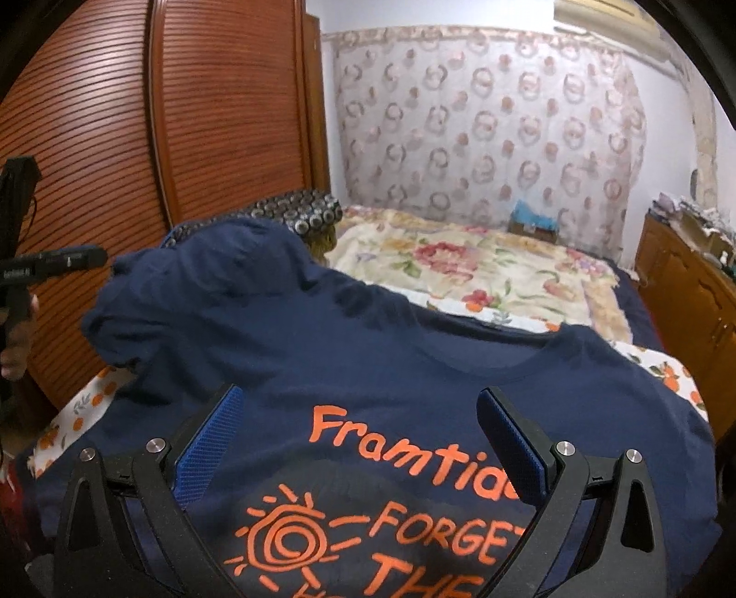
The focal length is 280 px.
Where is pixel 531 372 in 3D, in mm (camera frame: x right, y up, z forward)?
(149, -59, 210)

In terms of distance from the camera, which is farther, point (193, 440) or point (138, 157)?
point (138, 157)

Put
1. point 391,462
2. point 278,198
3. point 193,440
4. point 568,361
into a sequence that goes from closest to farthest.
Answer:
1. point 193,440
2. point 391,462
3. point 568,361
4. point 278,198

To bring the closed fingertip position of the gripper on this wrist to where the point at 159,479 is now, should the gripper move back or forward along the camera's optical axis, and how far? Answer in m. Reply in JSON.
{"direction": "back", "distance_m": 0.080}

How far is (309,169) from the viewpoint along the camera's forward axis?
120.8 centimetres

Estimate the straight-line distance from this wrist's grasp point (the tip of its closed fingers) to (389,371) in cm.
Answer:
10.1

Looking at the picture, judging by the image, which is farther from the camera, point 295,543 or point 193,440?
point 295,543

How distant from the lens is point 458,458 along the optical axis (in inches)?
6.13

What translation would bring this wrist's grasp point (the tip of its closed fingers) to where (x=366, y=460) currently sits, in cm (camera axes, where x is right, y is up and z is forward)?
(0.3, -6.3, 3.3)

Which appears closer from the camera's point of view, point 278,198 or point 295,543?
point 295,543

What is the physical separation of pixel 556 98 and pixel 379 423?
2076mm

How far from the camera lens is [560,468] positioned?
0.182ft

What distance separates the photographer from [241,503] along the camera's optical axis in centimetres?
13.2

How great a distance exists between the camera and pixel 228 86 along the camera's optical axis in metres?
0.68

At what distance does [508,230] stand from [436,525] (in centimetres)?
197.2

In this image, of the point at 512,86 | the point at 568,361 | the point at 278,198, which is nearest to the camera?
the point at 568,361

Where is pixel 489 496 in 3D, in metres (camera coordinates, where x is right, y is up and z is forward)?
(0.079, -0.117, 0.131)

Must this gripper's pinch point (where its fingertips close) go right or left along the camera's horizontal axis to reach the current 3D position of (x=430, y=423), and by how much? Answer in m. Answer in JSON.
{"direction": "right", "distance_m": 0.048}

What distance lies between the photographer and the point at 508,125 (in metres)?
1.40

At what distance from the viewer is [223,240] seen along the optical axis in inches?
9.89

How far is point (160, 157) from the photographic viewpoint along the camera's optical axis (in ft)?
1.92

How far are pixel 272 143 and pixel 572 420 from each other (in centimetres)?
120.5

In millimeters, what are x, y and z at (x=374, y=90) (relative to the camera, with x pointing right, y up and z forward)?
(106, 1558, 1634)

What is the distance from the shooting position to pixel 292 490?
0.468ft

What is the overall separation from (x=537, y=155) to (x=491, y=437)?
2.01m

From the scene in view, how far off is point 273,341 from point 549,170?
78.40 inches

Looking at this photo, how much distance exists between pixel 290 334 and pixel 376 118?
81.37 inches
